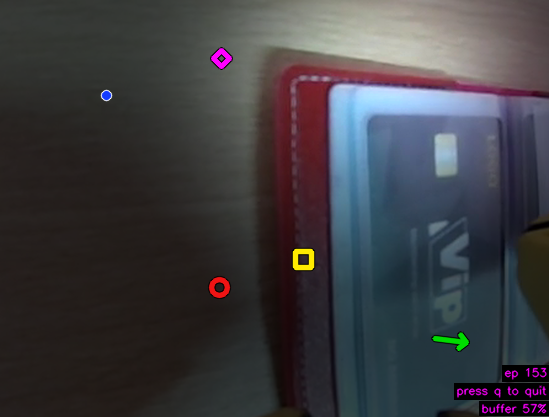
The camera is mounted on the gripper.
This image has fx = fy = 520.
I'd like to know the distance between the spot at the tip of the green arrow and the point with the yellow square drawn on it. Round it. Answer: About 6 centimetres apart.
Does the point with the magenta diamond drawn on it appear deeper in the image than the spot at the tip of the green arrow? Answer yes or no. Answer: no
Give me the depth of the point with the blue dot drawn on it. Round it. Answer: Around 10 centimetres.
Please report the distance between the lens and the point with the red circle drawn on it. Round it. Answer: The depth is 11 centimetres.
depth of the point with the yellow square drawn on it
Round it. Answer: The point with the yellow square drawn on it sits about 12 centimetres away.
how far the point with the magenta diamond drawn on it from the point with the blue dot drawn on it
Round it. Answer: Best guess: 3 centimetres.
